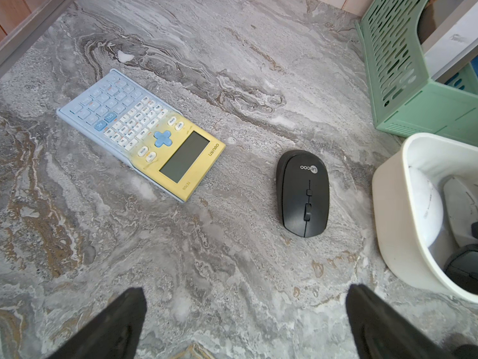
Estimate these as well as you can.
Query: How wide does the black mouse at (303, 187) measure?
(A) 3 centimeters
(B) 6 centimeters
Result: B
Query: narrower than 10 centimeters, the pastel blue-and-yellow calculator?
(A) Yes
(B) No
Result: A
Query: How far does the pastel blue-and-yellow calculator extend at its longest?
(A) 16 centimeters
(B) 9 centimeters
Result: A
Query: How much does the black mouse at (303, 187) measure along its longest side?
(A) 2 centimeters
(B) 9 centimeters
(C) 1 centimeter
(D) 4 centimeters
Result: B
